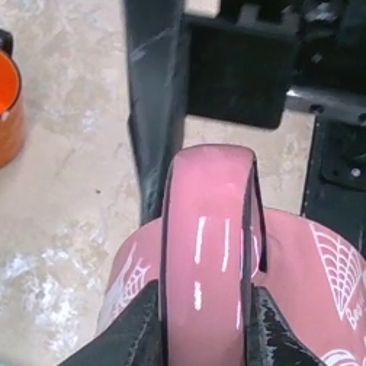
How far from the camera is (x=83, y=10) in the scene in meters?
0.690

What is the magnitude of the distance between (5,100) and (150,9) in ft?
1.424

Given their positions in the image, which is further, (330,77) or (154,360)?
(330,77)

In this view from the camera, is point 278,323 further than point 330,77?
No

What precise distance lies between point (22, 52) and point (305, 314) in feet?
1.833

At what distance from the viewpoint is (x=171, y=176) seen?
0.131m

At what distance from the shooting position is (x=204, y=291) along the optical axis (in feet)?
0.377

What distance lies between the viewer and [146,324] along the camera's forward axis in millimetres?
112

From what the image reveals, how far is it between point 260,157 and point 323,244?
1.549 feet

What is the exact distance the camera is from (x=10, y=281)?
544mm

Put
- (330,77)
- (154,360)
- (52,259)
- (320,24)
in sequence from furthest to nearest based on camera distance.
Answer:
(52,259), (330,77), (320,24), (154,360)

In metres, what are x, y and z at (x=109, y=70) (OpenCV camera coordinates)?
(-0.074, -0.116, 0.659)

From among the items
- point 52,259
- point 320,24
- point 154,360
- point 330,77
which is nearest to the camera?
point 154,360

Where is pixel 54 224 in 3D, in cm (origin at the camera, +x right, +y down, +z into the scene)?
(-11.4, 3.7, 57.3)

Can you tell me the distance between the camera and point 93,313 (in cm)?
54.2

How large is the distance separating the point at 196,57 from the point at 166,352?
0.134m

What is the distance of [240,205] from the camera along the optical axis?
0.122 metres

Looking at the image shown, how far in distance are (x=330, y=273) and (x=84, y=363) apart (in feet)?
0.294

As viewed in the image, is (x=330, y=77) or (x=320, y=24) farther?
(x=330, y=77)

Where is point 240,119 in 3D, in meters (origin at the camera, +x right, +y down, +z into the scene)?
(0.023, -0.025, 0.249)

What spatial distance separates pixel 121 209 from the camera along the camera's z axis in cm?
59.0

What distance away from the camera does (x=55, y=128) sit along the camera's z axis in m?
0.618
